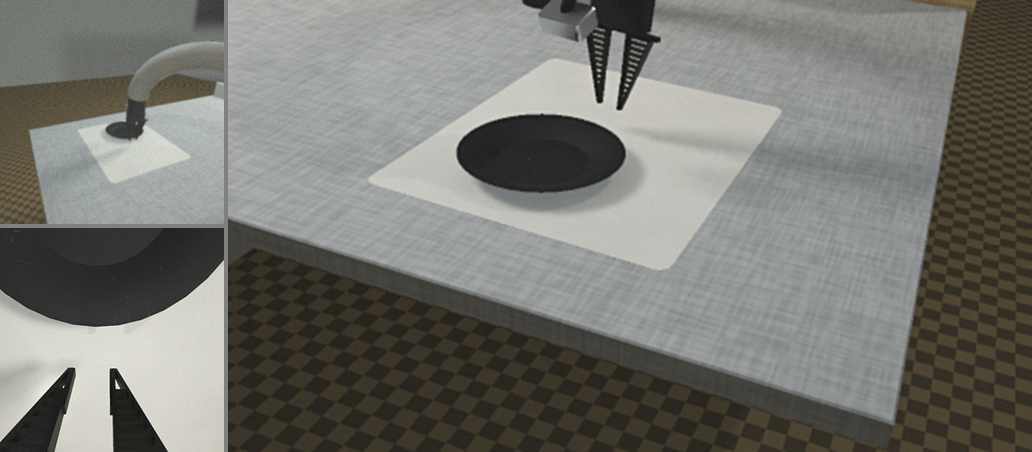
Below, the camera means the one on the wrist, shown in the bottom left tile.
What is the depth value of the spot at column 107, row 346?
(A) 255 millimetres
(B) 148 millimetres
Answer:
(B)
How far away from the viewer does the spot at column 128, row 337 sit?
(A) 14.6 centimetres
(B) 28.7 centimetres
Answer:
(A)
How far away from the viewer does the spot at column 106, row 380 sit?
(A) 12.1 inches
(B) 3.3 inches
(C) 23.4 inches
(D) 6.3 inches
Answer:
(D)
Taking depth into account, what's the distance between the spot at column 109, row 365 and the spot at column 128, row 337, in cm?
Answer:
3.0 centimetres
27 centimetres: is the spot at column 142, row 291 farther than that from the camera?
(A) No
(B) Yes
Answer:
(A)
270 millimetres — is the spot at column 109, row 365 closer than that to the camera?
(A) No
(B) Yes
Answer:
(B)
